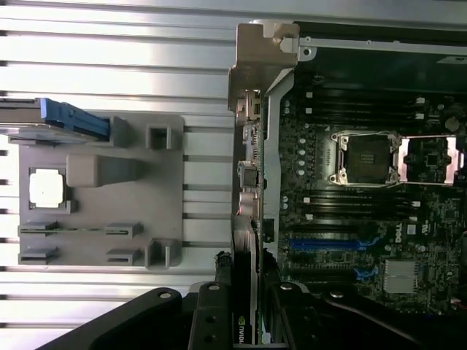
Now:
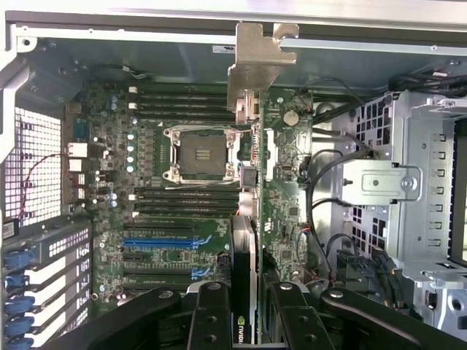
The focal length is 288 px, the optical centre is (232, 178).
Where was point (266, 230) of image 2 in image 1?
[423, 231]
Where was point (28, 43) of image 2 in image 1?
[307, 52]
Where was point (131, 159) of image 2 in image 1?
[303, 162]
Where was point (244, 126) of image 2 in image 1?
[406, 132]
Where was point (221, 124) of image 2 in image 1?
[386, 129]
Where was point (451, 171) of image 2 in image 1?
out of view
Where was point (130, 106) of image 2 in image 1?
[308, 110]
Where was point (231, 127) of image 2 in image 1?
[396, 133]
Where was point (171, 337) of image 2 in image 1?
on the gripper
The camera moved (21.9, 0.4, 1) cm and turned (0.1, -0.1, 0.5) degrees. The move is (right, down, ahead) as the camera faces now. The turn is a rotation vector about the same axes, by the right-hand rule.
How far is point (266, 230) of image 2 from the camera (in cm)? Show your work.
Same point in image 1: (423, 231)
Lens distortion: small
With the camera's turn undone = (423, 231) rotated by (-0.1, 0.1, -0.5) degrees = (424, 230)
Parallax in x = 424 - 266 = 158 px
Pixels from centre = 424 - 232 = 192 px
Depth = (focal length · move right - pixels from centre · move ahead) / parallax = (288 · 21.9 - 192 · 1) / 158 = (6307.2 - 192) / 158 = 6115.2 / 158 = 38.7 cm
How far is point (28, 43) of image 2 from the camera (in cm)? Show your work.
Same point in image 1: (307, 52)
Lens distortion: small
With the camera's turn undone = (307, 52) rotated by (-0.1, 0.1, -0.5) degrees = (306, 52)
Parallax in x = 306 - 28 = 278 px
Pixels from centre = 306 - 232 = 74 px
Depth = (focal length · move right - pixels from centre · move ahead) / parallax = (288 · 21.9 - 74 · 1) / 278 = (6307.2 - 74) / 278 = 6233.2 / 278 = 22.4 cm
